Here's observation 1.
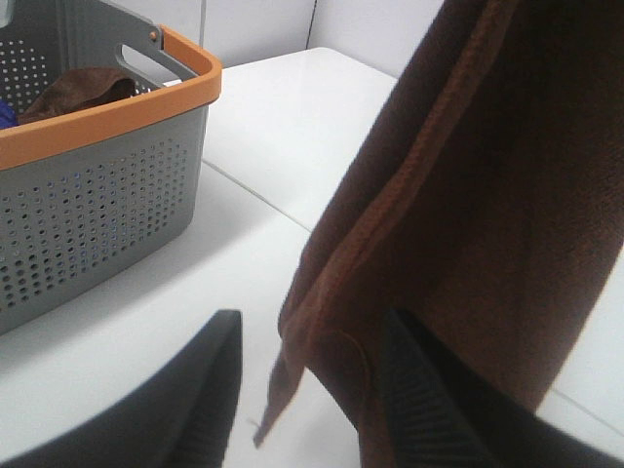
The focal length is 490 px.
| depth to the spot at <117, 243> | 46.1 centimetres |
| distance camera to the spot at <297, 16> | 112.1 centimetres |
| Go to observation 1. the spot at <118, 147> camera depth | 39.4 centimetres |
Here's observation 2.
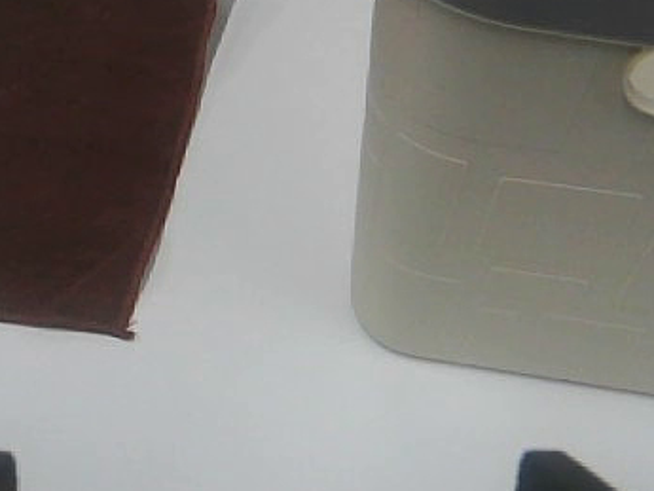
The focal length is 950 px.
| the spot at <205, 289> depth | 43.9 centimetres |
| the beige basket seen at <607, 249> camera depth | 34.5 centimetres |
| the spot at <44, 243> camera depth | 44.7 centimetres |
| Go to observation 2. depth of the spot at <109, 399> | 39.6 centimetres |
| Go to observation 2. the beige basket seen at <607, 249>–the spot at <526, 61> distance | 9.3 centimetres |
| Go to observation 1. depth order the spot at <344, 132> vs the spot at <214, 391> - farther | the spot at <344, 132> |
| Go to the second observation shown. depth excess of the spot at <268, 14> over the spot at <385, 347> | 15.7 centimetres |
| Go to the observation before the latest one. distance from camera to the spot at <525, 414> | 7.5 centimetres |
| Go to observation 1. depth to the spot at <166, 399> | 7.7 centimetres |
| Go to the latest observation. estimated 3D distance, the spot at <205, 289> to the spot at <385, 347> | 8.8 centimetres |
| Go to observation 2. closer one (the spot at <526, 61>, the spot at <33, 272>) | the spot at <526, 61> |
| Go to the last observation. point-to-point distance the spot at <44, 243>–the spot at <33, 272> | 1.8 centimetres |
